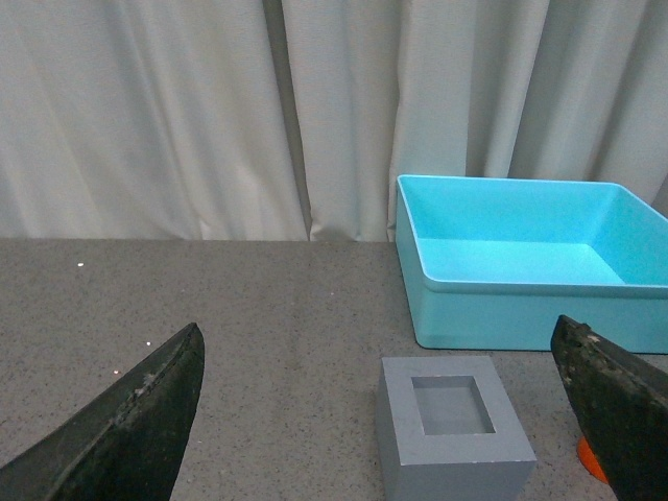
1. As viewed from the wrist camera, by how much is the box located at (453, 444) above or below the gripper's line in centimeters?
17.9 cm down
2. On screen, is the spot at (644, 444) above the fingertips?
no
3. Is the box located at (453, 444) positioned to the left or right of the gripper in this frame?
right
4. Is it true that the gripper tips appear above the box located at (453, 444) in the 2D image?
yes
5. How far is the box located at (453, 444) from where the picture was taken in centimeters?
~27.6 cm
